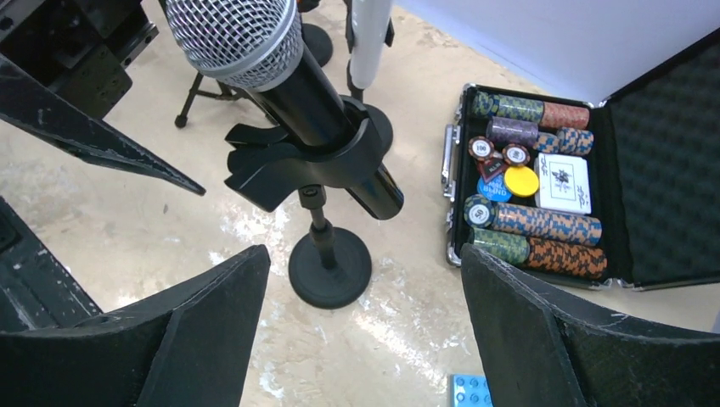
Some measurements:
### A point one quarter of the way from the black microphone at pixel column 239, row 38 toward the white microphone at pixel column 368, row 25 lies on which side of the black microphone at pixel column 239, row 38, right or left?
right

### A hand reaching in from which edge of the photo is less likely to knock the black microphone at pixel column 239, row 38, left or right?
right

